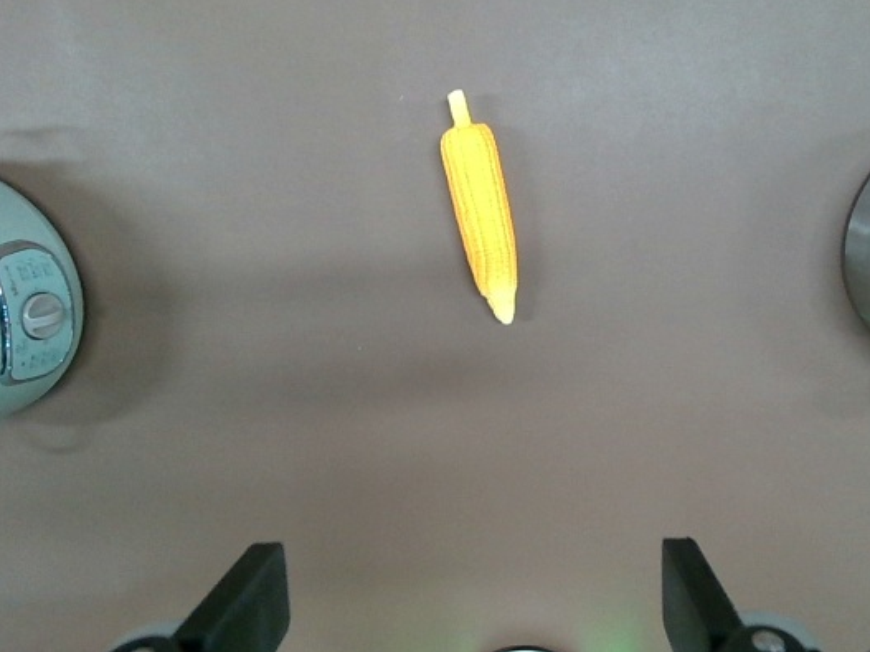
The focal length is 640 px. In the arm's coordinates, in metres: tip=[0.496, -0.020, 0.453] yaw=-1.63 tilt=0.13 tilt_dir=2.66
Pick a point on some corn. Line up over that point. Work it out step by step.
Corn: at (469, 147)
Where the gripper would land: (528, 269)
Offset right in the picture: about -0.048 m
Offset up in the picture: about 0.109 m
Picture right, in the arm's axes = (cos(yaw), sin(yaw)) = (cos(-1.63), sin(-1.63)) = (-0.059, -0.998)
Picture up, in the arm's axes = (-sin(yaw), cos(yaw)) = (0.998, -0.059)
Move = offset right * picture right + offset up * picture up = -0.048 * (-0.059, -0.998) + 0.109 * (0.998, -0.059) = (0.112, 0.041) m
Goal = tip + move = (0.496, -0.020) + (0.112, 0.041) = (0.608, 0.021) m
Length of the move = sqrt(0.112^2 + 0.041^2) = 0.119 m
Lined up already (within 0.02 m)? 0.119 >= 0.02, so no
